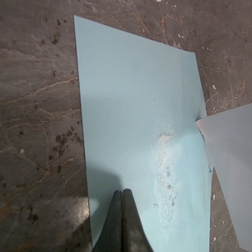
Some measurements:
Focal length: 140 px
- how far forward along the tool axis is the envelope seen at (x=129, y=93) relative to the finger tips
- 4.1 cm
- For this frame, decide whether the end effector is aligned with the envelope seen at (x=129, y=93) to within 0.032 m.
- no
